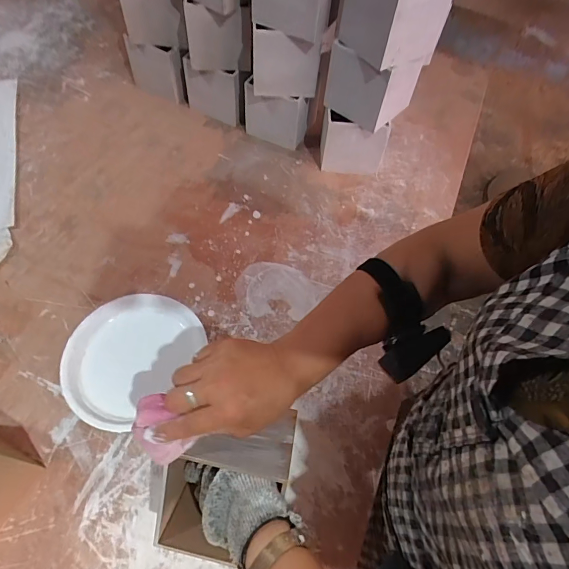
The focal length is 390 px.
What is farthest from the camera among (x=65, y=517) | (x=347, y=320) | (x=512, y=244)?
(x=65, y=517)

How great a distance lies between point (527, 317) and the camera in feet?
0.736

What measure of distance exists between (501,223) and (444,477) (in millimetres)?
197

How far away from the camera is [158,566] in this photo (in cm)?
41.9

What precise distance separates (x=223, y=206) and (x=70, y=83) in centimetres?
48.9

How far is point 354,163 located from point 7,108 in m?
0.686

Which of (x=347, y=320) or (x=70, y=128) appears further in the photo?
(x=70, y=128)

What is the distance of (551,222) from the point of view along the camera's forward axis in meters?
0.269

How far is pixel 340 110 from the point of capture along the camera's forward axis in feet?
2.123

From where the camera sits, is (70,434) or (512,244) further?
(70,434)

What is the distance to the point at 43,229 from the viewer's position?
63.4cm

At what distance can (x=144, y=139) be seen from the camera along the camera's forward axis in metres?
0.758

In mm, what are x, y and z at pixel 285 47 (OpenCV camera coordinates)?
(1, -371, 602)

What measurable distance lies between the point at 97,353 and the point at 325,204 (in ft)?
1.454

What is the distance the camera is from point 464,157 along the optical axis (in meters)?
0.794

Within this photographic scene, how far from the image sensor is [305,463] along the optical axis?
48.3cm

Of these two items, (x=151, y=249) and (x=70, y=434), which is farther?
(x=151, y=249)

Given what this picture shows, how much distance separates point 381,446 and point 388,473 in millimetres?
55

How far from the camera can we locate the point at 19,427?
18.97 inches

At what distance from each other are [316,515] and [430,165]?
25.66 inches

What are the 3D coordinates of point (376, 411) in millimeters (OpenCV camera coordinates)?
(124, 171, 519)

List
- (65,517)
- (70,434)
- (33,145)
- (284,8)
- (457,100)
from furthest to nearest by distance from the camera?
(457,100) → (33,145) → (284,8) → (70,434) → (65,517)

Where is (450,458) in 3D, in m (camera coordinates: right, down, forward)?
(0.114, 0.119, 0.265)
